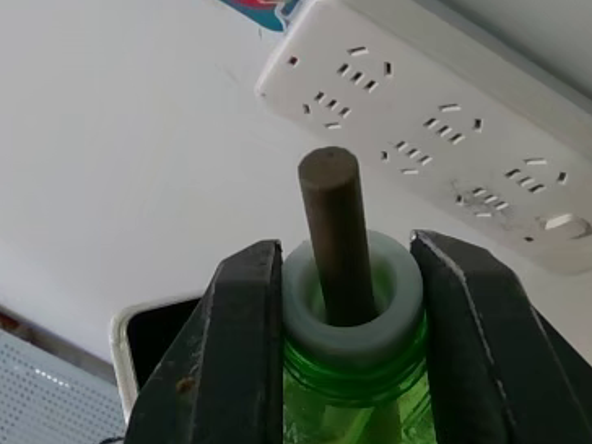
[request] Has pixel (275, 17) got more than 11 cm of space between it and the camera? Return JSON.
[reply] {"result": true}
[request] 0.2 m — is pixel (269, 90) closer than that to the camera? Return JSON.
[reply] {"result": false}
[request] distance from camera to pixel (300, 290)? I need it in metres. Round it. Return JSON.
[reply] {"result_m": 0.09}
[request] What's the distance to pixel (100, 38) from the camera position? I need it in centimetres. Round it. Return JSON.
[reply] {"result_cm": 33}
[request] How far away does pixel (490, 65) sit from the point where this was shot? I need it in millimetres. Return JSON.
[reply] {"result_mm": 211}
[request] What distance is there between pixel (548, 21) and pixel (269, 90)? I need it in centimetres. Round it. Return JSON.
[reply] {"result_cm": 11}
